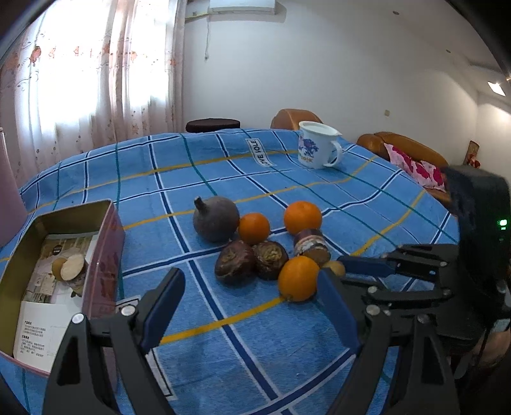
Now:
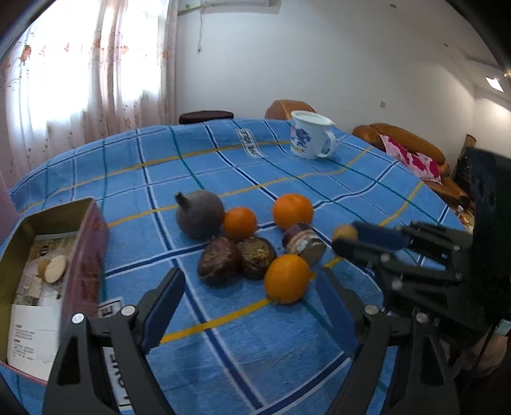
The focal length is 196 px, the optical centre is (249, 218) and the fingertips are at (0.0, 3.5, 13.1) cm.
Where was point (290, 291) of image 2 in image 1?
[301, 290]
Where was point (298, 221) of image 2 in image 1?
[307, 227]
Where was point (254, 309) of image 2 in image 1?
[268, 307]
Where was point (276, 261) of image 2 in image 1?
[288, 263]
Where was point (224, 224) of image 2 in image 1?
[239, 229]
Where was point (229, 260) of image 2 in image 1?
[246, 261]
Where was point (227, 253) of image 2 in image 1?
[244, 255]
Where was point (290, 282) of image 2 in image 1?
[301, 282]
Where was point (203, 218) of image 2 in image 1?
[220, 222]
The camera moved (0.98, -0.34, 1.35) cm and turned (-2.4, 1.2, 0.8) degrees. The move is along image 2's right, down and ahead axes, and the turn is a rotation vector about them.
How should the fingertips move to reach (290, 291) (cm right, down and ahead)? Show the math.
Match in image 1: (301, 290)
Lens distortion: small
Corrected for the turn = (301, 290) rotated by (2.4, -1.2, -0.8) degrees = (297, 280)
Disparity in y = 280 − 291 = -11 px
Pixels from centre = 280 − 218 = 62 px
Depth = (focal length × move down − pixels from centre × move ahead) / disparity = (196 × (-0.34) − 62 × 1.35) / (-11) = (-66.64 − 83.7) / (-11) = -150.34 / (-11) = 13.7 cm
Right of the camera ≈ 3.0 cm
Down from the camera ≈ 5.4 cm
From the fingertips = (right, down, depth) − fingertips = (3.0, 5.4, 13.7) − (0.0, 3.5, 13.1) = (3.0, 1.9, 0.6) cm
Between the fingers? no
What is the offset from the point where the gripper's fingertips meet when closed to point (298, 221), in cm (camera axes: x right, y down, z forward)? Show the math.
Match in image 1: (307, 227)
Lens distortion: small
Corrected for the turn = (307, 227) rotated by (2.4, -1.2, -0.8) degrees = (303, 218)
Disparity in x = 303 − 298 = 5 px, too small to triangulate
Depth ≈ 20.1 cm
Right of the camera = (x − centre x) × depth / focal length = (298 − 249) × 20.1 / 196 = 5.0 cm
Down from the camera = (y − centre y) × depth / focal length = (221 − 218) × 20.1 / 196 = 0.3 cm
From the fingertips = (right, down, depth) − fingertips = (5.0, 0.3, 20.1) − (0.0, 3.5, 13.1) = (5.0, -3.2, 7.0) cm
Between the fingers? no
